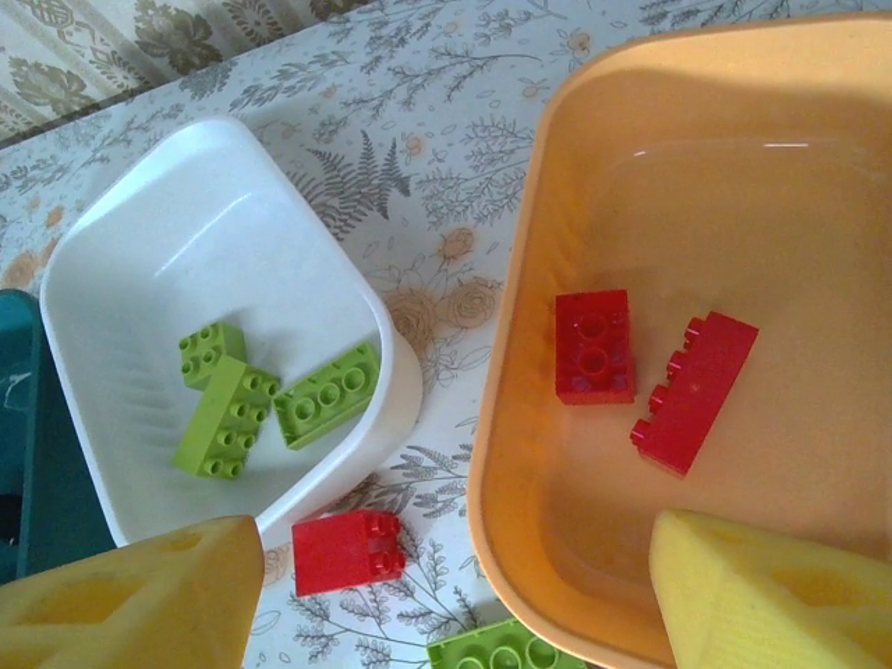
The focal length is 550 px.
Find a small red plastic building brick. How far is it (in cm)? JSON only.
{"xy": [686, 407], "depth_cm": 21.0}
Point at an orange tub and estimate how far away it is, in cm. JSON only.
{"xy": [711, 170], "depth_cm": 26.8}
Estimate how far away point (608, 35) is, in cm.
32.4
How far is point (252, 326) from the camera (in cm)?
33.9
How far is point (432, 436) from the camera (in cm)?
27.8
